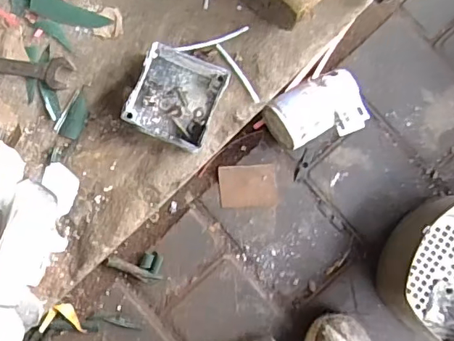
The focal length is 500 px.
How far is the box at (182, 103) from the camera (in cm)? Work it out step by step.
Edge pixels: (192, 55), (156, 138)
Physical size ≈ 7.9 cm
Size in pixels = sqrt((192 - 156)^2 + (138 - 55)^2) = 90 px
Depth = focal length * physical size / size in pixels = 500 * 7.9 / 90 = 43.9 cm
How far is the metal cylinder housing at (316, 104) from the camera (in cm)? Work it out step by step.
Edge pixels: (267, 127), (360, 92)
Physical size ≈ 12.1 cm
Size in pixels = sqrt((360 - 267)^2 + (127 - 92)^2) = 99 px
Depth = focal length * physical size / size in pixels = 500 * 12.1 / 99 = 61.1 cm
